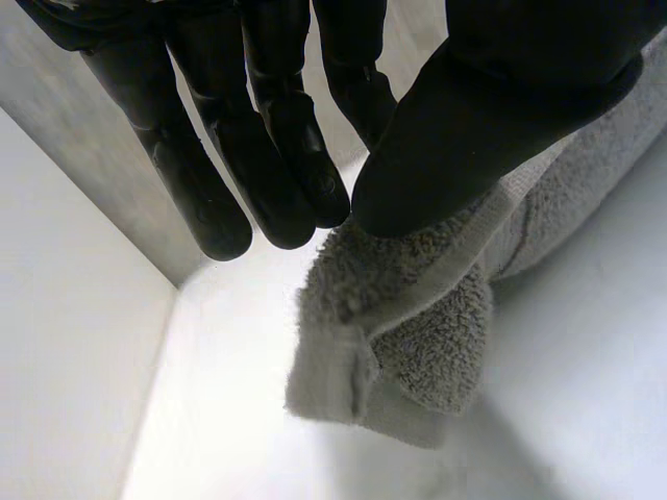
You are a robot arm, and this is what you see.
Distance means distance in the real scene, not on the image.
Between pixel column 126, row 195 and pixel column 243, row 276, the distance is 0.257 m.
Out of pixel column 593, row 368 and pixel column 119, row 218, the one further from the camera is pixel column 119, row 218.
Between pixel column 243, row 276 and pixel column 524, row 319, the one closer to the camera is pixel column 524, row 319.
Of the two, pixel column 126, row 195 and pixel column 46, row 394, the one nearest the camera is pixel column 46, row 394.
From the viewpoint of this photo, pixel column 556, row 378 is 0.213 m away.
